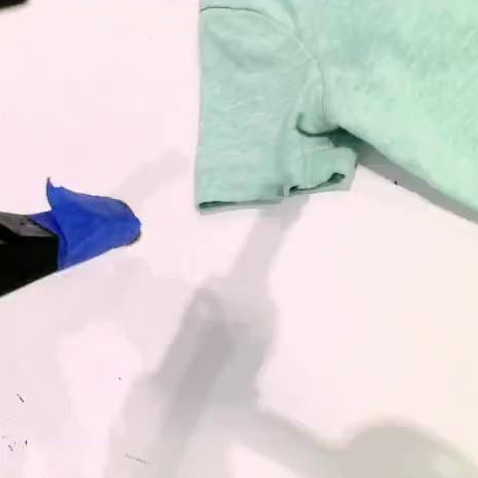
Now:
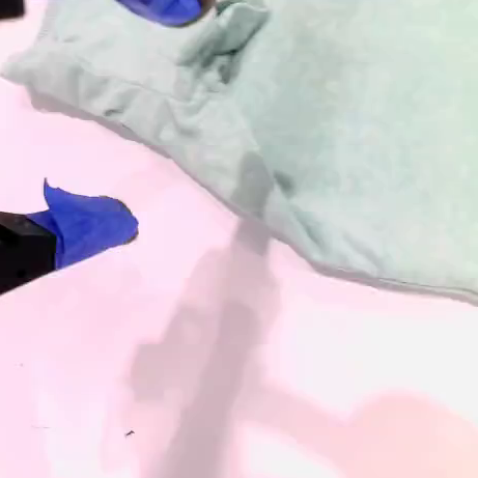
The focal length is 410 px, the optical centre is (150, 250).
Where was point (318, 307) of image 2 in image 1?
out of view
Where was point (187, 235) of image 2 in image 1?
[400, 267]
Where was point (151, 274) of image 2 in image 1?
[331, 304]
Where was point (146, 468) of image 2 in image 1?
out of view
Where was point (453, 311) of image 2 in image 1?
out of view
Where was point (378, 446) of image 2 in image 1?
out of view
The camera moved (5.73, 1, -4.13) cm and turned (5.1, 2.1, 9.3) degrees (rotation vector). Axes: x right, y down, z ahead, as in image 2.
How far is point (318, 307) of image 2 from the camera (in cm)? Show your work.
Match in image 1: out of view, so can't triangulate
Estimated depth ≈ 13.4 cm
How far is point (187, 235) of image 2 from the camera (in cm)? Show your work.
Match in image 1: (400, 267)
Lens distortion: small
With the camera's turn undone = (400, 267) rotated by (-5.1, -2.1, -9.3) degrees = (383, 264)
Disparity in x = 383 - 187 = 196 px
Pixels from centre = 383 - 150 = 233 px
Depth = (focal length * move right - pixels from centre * move ahead) / disparity = (410 * 5.73 - 233 * (-4.13)) / 196 = (2349.3 - (-962.29)) / 196 = 3311.59 / 196 = 16.9 cm
